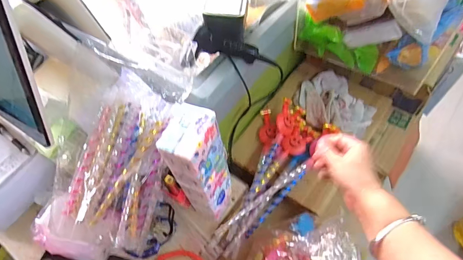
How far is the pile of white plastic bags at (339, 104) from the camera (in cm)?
77.3
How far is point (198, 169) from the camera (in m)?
0.46
